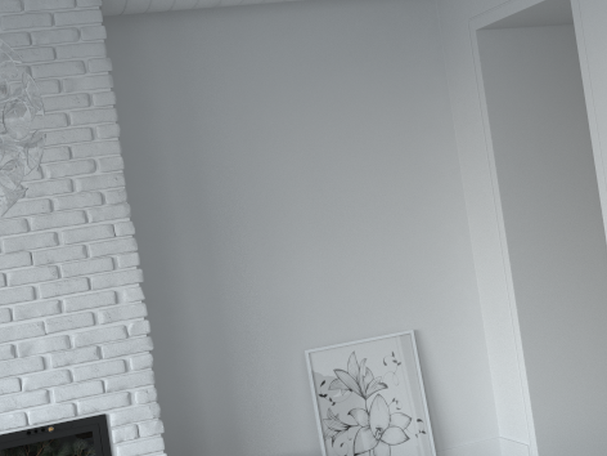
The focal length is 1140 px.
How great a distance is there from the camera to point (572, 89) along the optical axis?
6245 millimetres

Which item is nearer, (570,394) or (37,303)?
(37,303)

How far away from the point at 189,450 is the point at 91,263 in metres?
1.27

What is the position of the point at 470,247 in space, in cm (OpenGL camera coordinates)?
(95, -11, -645)

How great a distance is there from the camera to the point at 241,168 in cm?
605

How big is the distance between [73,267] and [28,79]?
2459 mm

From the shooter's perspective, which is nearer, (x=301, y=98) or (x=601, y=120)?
(x=601, y=120)

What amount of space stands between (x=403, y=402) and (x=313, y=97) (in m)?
1.73

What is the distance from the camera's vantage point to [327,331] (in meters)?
6.17

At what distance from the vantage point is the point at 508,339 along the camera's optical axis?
20.4ft

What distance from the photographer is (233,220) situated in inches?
237

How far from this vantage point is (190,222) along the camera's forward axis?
596 centimetres

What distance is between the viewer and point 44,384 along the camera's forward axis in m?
5.12

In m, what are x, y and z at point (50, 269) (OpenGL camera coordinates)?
(-1.13, -0.19, -5.14)

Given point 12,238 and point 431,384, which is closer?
point 12,238

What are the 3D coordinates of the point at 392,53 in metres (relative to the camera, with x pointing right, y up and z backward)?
(0.50, 0.97, -6.34)

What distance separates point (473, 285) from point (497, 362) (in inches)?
17.7

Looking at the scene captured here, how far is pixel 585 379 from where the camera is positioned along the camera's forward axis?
6208 mm

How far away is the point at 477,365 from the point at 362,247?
96 cm

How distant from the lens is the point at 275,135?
20.1 ft

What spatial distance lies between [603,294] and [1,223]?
3235mm
